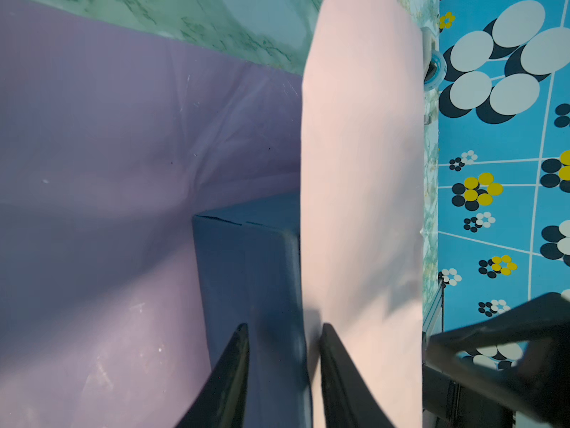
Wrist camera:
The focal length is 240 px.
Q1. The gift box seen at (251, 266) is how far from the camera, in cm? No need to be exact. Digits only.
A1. 10

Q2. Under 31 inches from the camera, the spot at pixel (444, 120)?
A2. Yes.

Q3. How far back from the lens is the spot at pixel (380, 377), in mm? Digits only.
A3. 144

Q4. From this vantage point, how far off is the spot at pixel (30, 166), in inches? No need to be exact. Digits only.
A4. 3

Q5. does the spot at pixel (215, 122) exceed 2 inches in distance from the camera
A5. Yes.

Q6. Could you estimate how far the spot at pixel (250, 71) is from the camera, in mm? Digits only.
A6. 151

